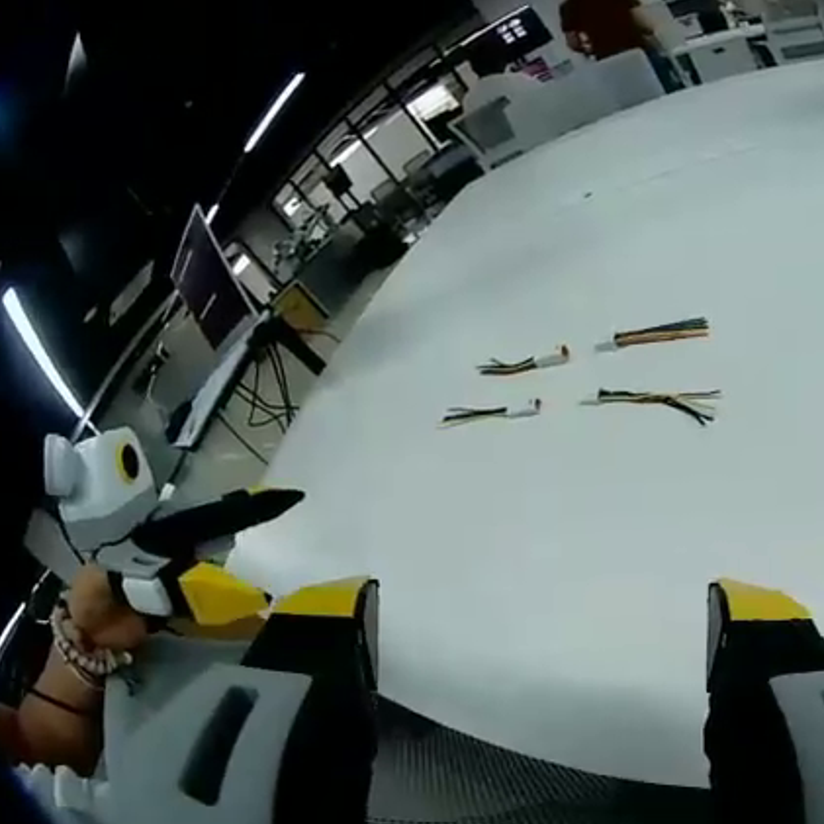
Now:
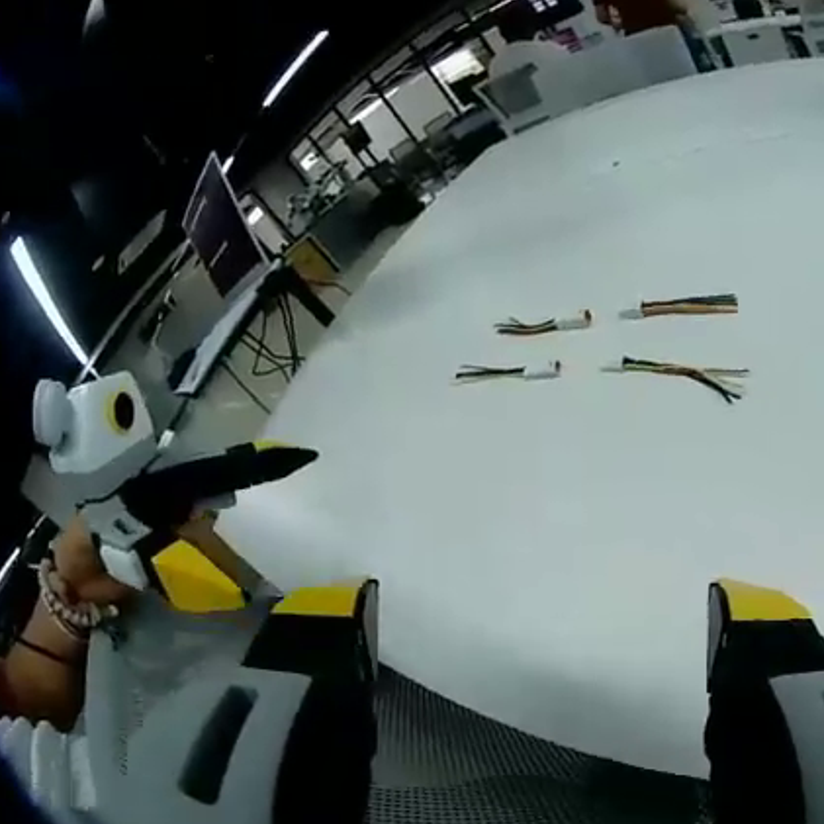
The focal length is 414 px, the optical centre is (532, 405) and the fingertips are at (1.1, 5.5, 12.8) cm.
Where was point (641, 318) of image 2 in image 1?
[616, 349]
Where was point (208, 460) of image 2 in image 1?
[207, 506]
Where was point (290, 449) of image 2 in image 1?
[280, 490]
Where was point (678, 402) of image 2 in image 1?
[655, 429]
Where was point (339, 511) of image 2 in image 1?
[336, 555]
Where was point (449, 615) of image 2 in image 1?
[447, 650]
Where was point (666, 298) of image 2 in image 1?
[637, 328]
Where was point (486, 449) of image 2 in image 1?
[474, 488]
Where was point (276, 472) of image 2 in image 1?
[270, 513]
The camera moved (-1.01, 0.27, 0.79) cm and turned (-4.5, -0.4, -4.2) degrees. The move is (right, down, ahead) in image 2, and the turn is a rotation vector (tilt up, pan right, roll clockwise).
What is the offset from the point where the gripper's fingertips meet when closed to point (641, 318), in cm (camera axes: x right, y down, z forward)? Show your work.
Same point in image 1: (616, 349)
Lens distortion: too large to triangulate
Estimated depth ≈ 27.7 cm
Right of the camera ≈ 7.6 cm
Down from the camera ≈ -6.1 cm
From the fingertips = (right, down, depth) - fingertips = (7.6, -6.1, 27.7) - (1.1, 5.5, 12.8) = (6.5, -11.6, 14.9) cm
Between the fingers? no
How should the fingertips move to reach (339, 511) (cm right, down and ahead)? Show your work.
Same point in image 1: (336, 555)
Lens distortion: too large to triangulate
Estimated depth ≈ 31.3 cm
Right of the camera ≈ -16.3 cm
Down from the camera ≈ 9.0 cm
From the fingertips = (right, down, depth) - fingertips = (-16.3, 9.0, 31.3) - (1.1, 5.5, 12.8) = (-17.4, 3.5, 18.5) cm
Between the fingers? no
